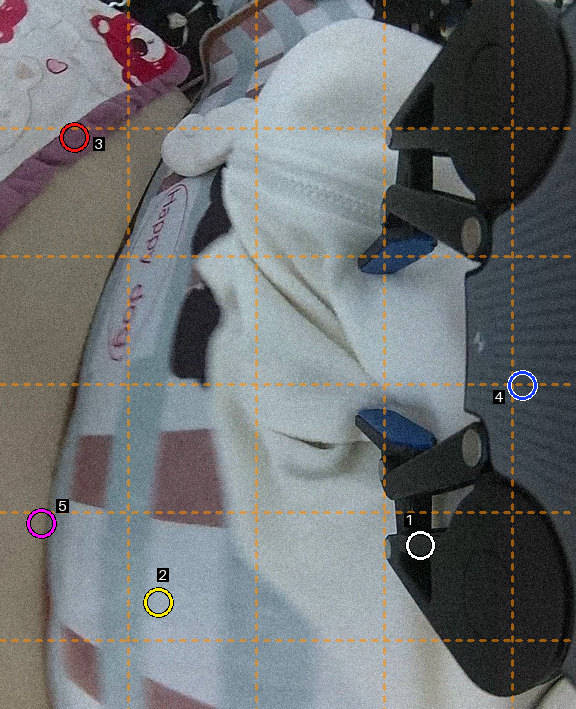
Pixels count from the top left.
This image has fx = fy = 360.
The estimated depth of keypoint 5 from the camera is 26.8 cm.
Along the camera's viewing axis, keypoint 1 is 7.6 cm out.
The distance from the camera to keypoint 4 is 4.7 cm.
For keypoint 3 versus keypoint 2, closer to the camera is keypoint 2.
